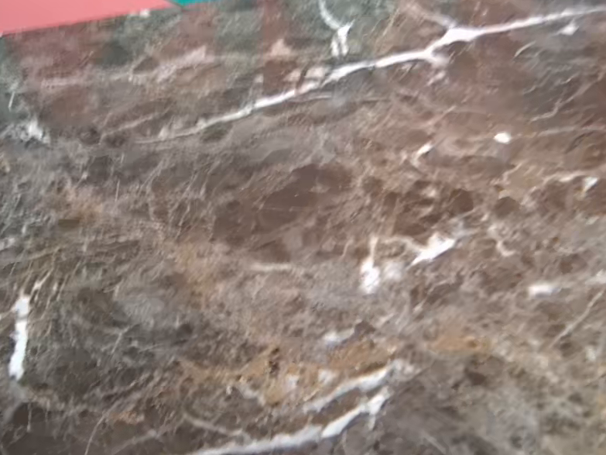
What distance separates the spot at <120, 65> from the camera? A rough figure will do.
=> about 334 millimeters
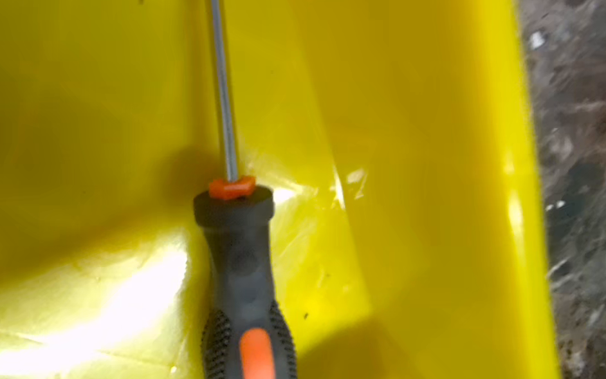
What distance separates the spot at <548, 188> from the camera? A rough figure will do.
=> about 227 millimeters
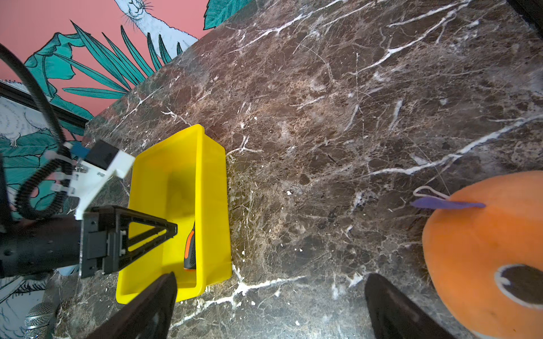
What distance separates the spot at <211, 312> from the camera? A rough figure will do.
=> about 298 millimeters
